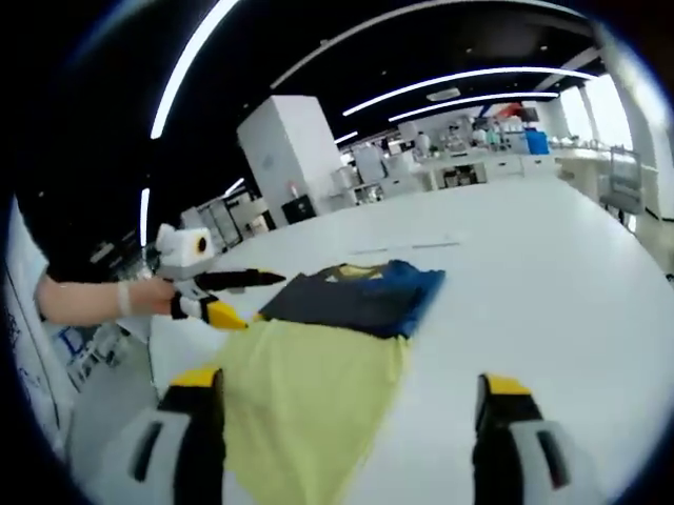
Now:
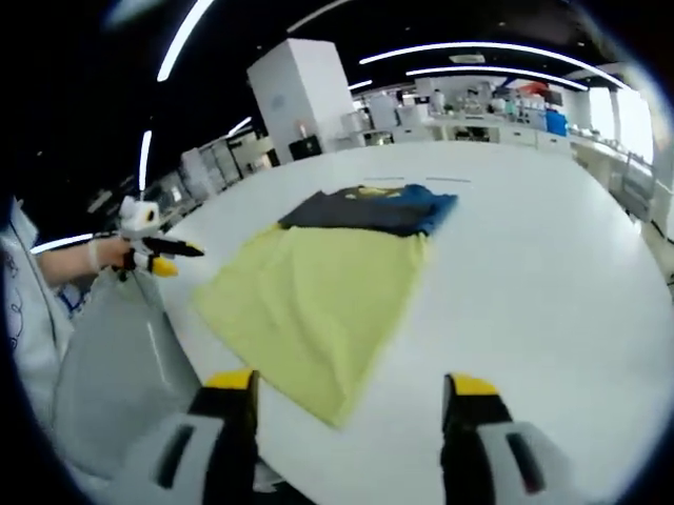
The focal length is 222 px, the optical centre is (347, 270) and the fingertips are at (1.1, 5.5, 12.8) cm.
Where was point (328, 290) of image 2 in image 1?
[301, 409]
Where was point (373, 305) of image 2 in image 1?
[344, 431]
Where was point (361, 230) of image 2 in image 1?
[340, 329]
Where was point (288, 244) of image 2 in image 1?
[267, 342]
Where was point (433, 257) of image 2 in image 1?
[415, 360]
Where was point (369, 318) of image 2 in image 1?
[339, 445]
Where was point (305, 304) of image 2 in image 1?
[281, 424]
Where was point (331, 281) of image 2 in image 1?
[304, 398]
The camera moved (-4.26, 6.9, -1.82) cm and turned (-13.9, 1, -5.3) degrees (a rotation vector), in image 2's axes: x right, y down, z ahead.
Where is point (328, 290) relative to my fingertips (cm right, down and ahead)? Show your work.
In image 1: (301, 409)
Lens distortion: too large to triangulate
Estimated depth ~ 24.8 cm
Right of the camera = (x - centre x) * depth / focal length = (328 - 347) * 24.8 / 222 = -2.1 cm
Down from the camera = (y - centre y) * depth / focal length = (290 - 270) * 24.8 / 222 = 2.2 cm
From the fingertips = (right, down, depth) - fingertips = (-2.1, 2.2, 24.8) - (1.1, 5.5, 12.8) = (-3.2, -3.3, 12.0) cm
If I closed now, would that point be between the fingertips? no
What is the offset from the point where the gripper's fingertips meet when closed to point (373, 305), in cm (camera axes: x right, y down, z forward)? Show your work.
In image 1: (344, 431)
Lens distortion: too large to triangulate
Estimated depth ~ 21.6 cm
Right of the camera = (x - centre x) * depth / focal length = (373 - 347) * 21.6 / 222 = 2.5 cm
Down from the camera = (y - centre y) * depth / focal length = (305 - 270) * 21.6 / 222 = 3.4 cm
From the fingertips = (right, down, depth) - fingertips = (2.5, 3.4, 21.6) - (1.1, 5.5, 12.8) = (1.4, -2.1, 8.8) cm
If I closed now, would that point be between the fingertips? no
